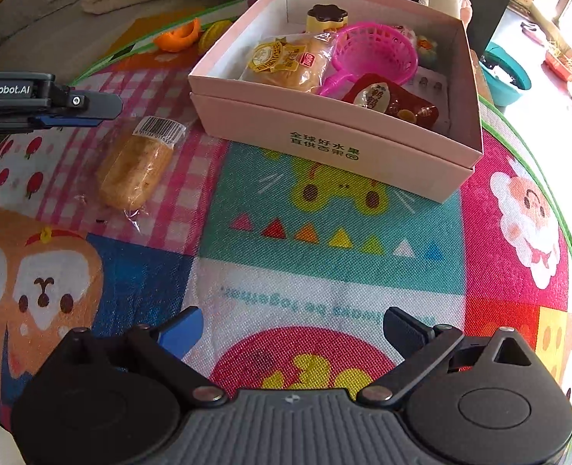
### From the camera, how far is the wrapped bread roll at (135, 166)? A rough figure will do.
From the look of it, the wrapped bread roll at (135, 166) is 0.19 meters from the camera.

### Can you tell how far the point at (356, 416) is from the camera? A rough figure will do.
The point at (356, 416) appears at a camera distance of 0.05 meters.

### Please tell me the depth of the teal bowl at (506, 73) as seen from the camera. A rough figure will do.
Along the camera's viewing axis, the teal bowl at (506, 73) is 0.88 meters out.

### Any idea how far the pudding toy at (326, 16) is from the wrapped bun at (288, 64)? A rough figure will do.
The pudding toy at (326, 16) and the wrapped bun at (288, 64) are 0.09 meters apart.

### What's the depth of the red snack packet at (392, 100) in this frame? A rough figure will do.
The camera sees the red snack packet at (392, 100) at a depth of 0.20 meters.

